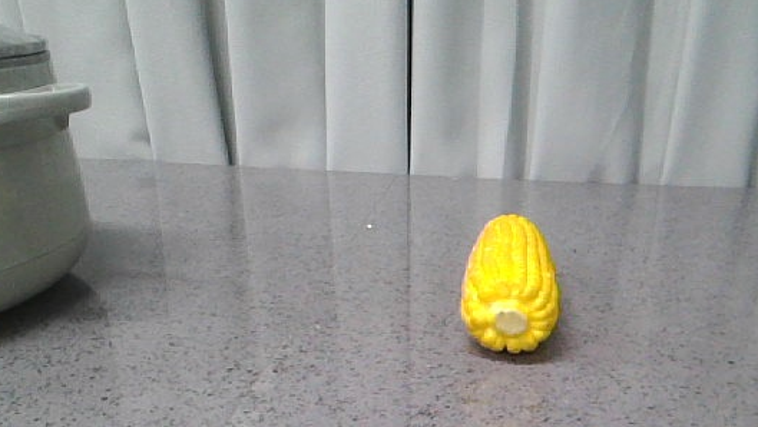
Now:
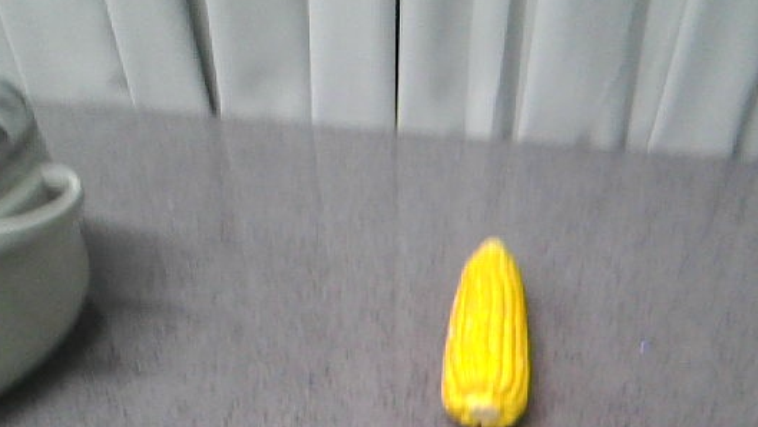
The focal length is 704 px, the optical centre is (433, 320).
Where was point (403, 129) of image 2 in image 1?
[415, 173]
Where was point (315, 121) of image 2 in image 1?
[330, 170]
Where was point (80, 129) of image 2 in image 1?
[99, 173]
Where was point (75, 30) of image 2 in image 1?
[103, 87]
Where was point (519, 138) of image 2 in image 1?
[531, 176]
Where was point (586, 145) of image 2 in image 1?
[599, 180]
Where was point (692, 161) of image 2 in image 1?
[707, 190]
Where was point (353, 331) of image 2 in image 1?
[364, 291]
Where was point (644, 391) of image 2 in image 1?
[686, 332]
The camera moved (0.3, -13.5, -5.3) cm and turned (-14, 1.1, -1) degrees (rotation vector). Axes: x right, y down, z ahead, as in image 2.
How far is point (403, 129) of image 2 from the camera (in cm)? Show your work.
In image 1: (415, 173)
Lens distortion: small
Corrected for the turn = (415, 173) rotated by (14, -1.1, 1) degrees = (404, -21)
Disparity in y = -21 - 129 = -150 px
Pixels from centre = -21 - 320 = -341 px
Depth = (focal length * move down - pixels from centre * move ahead) / disparity = (704 * (-13.5) - (-341) * (-5.3)) / (-150) = (-9504 - 1807.3) / (-150) = -11311.3 / (-150) = 75.4 cm
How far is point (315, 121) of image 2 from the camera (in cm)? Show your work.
In image 1: (330, 170)
Lens distortion: small
Corrected for the turn = (330, 170) rotated by (14, -1.1, 1) degrees = (311, -27)
Disparity in y = -27 - 121 = -148 px
Pixels from centre = -27 - 320 = -347 px
Depth = (focal length * move down - pixels from centre * move ahead) / disparity = (704 * (-13.5) - (-347) * (-5.3)) / (-148) = (-9504 - 1839.1) / (-148) = -11343.1 / (-148) = 76.6 cm
